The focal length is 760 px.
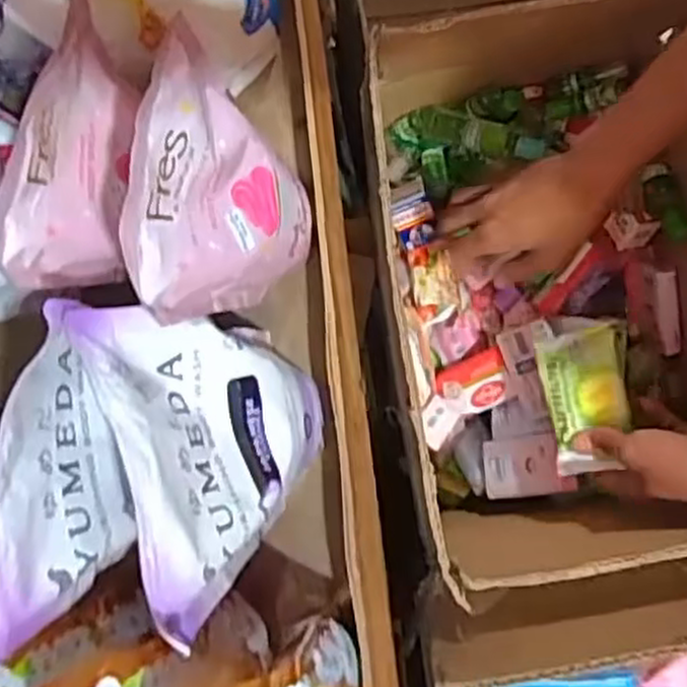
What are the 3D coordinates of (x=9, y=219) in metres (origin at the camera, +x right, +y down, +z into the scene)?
(-0.141, -0.055, 0.321)

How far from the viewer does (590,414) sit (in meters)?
0.609

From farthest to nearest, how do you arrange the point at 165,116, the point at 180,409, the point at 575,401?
the point at 575,401, the point at 180,409, the point at 165,116

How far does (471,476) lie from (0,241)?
52.3cm

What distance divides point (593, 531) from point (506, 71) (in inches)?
15.30

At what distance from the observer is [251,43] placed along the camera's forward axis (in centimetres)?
44.8

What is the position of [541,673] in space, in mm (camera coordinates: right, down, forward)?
(111, 176, 463)

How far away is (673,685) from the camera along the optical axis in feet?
1.627

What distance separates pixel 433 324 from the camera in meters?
0.746

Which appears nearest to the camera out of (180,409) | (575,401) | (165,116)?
(165,116)

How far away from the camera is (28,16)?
0.331 m

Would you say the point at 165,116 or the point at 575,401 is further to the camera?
the point at 575,401

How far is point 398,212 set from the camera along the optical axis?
2.309 feet

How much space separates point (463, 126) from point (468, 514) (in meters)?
0.361

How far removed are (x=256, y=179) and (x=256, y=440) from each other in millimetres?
134

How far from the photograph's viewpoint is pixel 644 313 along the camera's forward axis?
72.7cm

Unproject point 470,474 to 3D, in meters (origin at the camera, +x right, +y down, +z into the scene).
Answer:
(0.120, 0.113, 0.744)

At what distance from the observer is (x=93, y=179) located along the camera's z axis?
0.380 m

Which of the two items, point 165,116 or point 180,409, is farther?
point 180,409

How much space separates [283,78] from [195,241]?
0.614 ft

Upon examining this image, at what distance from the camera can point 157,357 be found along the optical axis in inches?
13.79

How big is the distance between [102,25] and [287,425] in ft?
0.775
